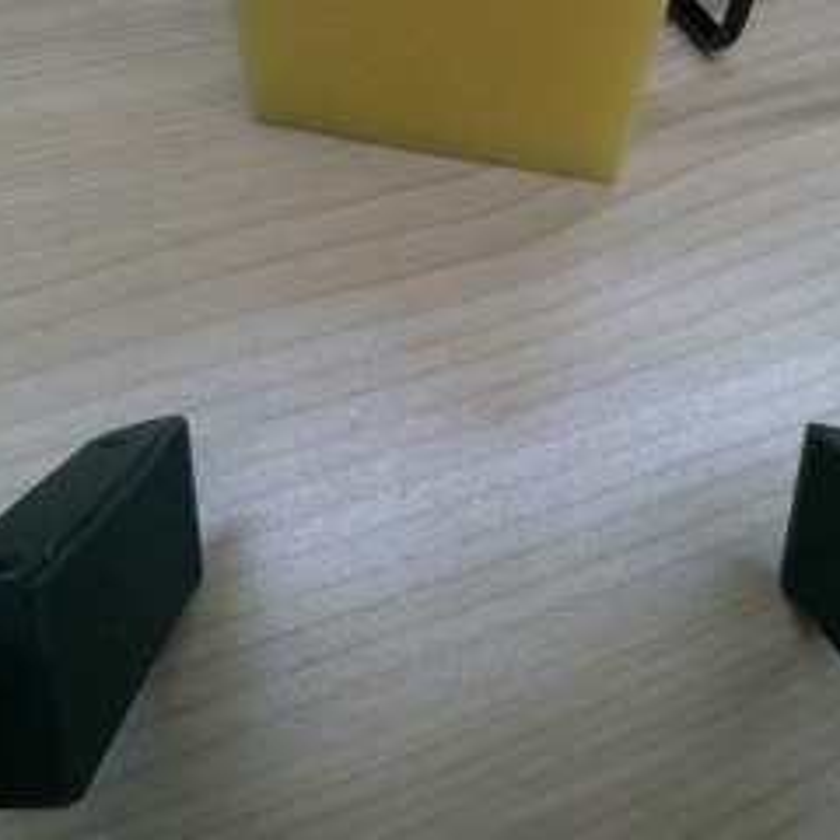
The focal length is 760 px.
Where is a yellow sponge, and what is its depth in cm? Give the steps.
Pixel: (484, 78)
Opposite edges: (253, 89), (638, 89)
Size in the image = 638 - 253 = 385 px
True size ~ 6.6 cm
Depth = focal length * true size / size in the image = 760 * 6.6 / 385 = 13.0 cm
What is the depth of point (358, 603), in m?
0.101
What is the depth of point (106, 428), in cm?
11.2
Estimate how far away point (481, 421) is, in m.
0.114
